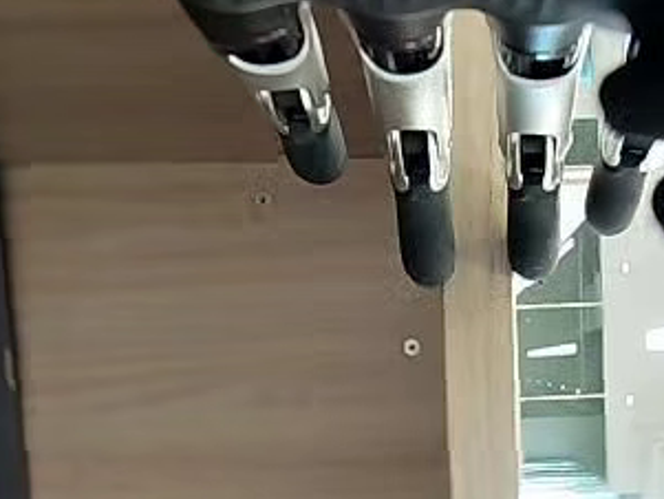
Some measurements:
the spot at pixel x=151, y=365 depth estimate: 0.452 m.
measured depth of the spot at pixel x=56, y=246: 0.467 m.
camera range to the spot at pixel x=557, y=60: 0.128 m.
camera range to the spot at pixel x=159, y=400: 0.449 m.
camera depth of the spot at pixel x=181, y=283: 0.456 m.
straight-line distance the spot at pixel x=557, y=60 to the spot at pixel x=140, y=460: 0.393 m.
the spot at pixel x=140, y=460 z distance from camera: 0.447 m.
